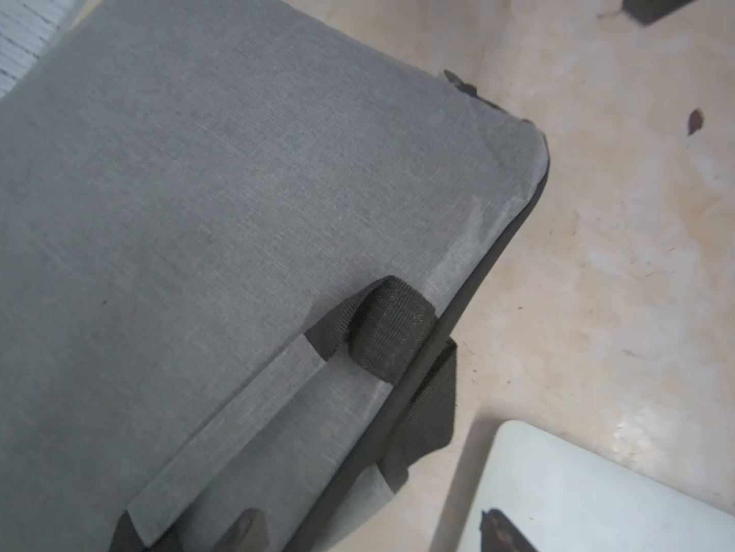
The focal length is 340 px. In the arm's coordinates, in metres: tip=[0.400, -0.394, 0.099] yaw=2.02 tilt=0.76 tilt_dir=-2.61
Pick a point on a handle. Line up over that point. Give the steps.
Handle: pixel (390, 329)
Going straight down, the gripper lands at: (365, 489)
Offset right in the picture ≈ 0.011 m
Offset up in the picture ≈ 0.055 m
Picture right, in the arm's axes = (cos(yaw), sin(yaw)) = (cos(2.02), sin(2.02)) = (-0.434, 0.901)
Picture up, in the arm's axes = (-sin(yaw), cos(yaw)) = (-0.901, -0.434)
Move = offset right × picture right + offset up × picture up = 0.011 × (-0.434, 0.901) + 0.055 × (-0.901, -0.434) = (-0.054, -0.014) m
Goal = tip + move = (0.400, -0.394) + (-0.054, -0.014) = (0.346, -0.408) m
Length of the move = √((-0.054)² + (-0.014)²) = 0.056 m
Lined up to begin with (within 0.02 m)? 0.056 ≥ 0.02, so no
